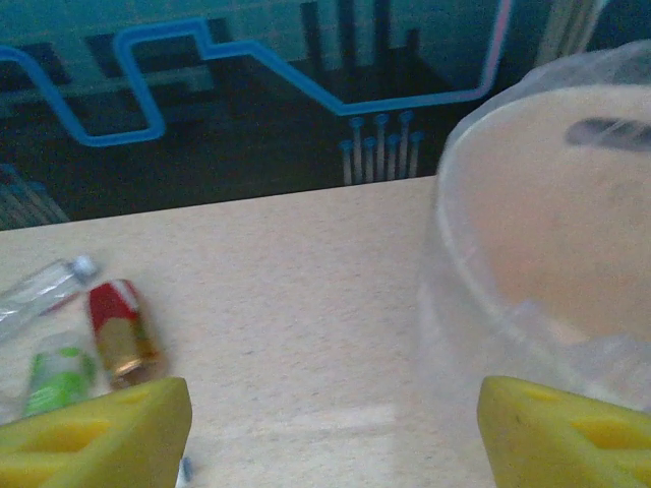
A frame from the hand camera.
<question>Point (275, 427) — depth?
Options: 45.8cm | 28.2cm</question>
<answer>45.8cm</answer>
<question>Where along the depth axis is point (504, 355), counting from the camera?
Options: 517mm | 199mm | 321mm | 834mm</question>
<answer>199mm</answer>
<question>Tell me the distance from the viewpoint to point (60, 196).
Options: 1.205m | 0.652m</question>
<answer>0.652m</answer>
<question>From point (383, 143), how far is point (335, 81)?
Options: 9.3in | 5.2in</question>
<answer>5.2in</answer>
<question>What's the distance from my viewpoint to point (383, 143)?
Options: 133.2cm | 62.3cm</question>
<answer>62.3cm</answer>
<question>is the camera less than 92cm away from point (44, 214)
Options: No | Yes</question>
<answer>Yes</answer>
